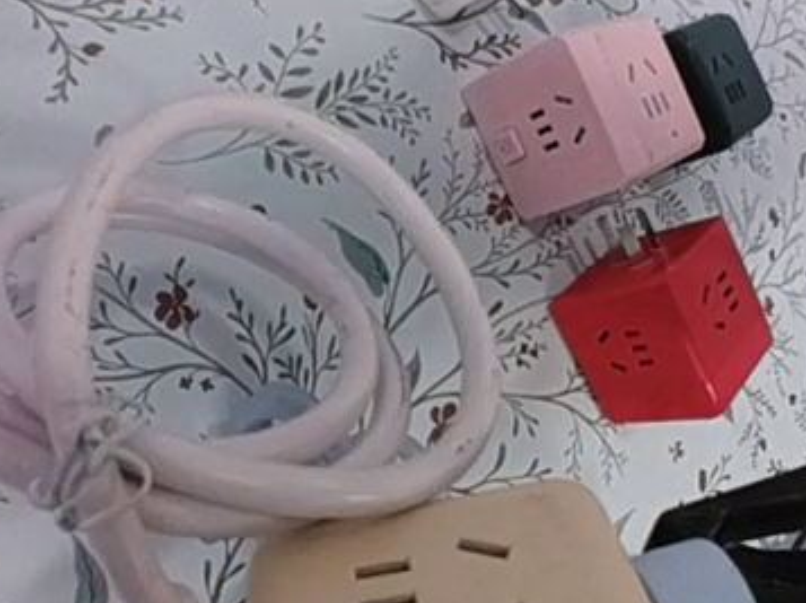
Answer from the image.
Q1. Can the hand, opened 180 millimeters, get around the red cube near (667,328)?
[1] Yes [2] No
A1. 1

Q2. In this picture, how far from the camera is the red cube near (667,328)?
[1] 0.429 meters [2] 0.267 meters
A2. 2

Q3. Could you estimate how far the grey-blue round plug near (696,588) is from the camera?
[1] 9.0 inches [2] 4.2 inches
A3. 2

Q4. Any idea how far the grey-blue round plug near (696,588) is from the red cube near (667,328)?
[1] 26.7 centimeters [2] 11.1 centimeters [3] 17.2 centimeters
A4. 3

